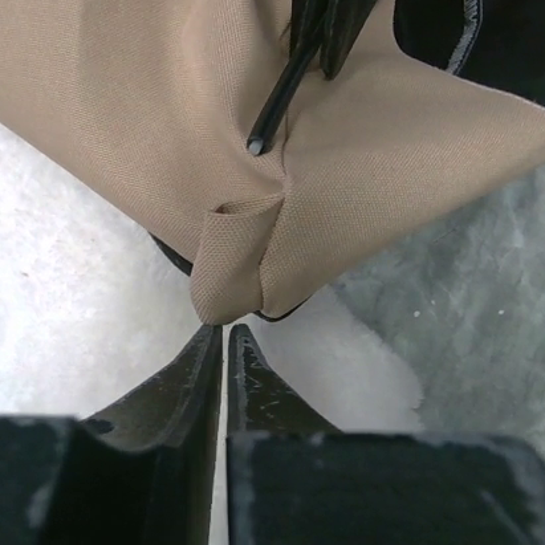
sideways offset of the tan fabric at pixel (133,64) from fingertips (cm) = left: 3
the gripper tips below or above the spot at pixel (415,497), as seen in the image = above
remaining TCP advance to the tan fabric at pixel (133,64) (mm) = 75
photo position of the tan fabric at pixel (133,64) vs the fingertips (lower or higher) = higher
